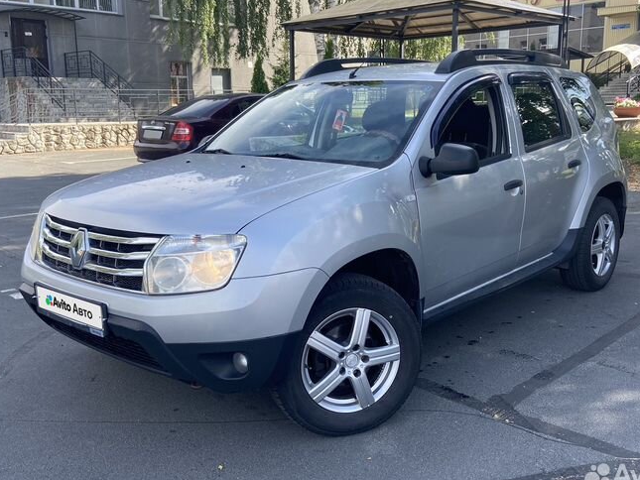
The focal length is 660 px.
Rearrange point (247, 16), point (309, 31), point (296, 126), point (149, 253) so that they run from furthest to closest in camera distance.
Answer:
point (247, 16), point (309, 31), point (296, 126), point (149, 253)

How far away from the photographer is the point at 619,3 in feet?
141

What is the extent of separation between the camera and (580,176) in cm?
494

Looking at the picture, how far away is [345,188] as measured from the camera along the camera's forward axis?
127 inches

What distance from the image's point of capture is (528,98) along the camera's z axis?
4.64 m

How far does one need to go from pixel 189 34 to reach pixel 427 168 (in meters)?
20.1

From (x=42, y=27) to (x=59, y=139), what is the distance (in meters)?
7.78

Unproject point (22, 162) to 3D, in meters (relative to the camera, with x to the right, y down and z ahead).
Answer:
(-7.17, -1.88, 16.07)

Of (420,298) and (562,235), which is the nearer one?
(420,298)

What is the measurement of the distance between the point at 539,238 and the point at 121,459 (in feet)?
9.95

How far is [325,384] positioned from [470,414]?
856 millimetres

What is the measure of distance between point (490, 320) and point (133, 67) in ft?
81.1

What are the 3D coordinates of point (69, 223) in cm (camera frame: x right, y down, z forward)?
(-122, -8, 326)

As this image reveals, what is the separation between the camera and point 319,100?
4.41 m

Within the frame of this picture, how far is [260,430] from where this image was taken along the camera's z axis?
337cm

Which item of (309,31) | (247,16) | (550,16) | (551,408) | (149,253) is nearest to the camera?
(149,253)

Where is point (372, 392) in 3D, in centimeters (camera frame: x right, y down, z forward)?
(27, 77, 334)

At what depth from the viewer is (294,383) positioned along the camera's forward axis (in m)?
3.04

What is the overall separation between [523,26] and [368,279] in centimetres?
951

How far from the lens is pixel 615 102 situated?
19.7 m

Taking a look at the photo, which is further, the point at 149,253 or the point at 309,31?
the point at 309,31

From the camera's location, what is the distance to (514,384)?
12.5ft

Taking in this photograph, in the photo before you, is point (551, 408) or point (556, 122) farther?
point (556, 122)
